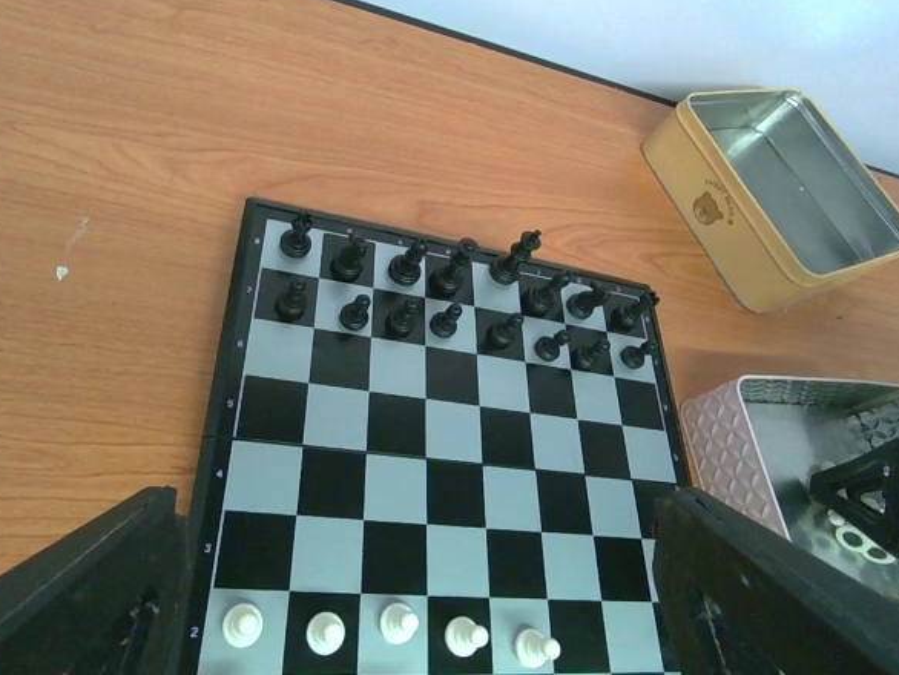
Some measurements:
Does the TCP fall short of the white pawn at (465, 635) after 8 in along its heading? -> no
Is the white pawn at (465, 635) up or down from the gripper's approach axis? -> down
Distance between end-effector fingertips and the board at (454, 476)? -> 0.218 m
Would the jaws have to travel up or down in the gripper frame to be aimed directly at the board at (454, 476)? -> down
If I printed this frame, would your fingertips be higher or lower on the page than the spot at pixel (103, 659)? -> higher
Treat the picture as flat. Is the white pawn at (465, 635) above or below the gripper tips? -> below
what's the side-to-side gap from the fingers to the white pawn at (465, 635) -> 0.020 m to the right
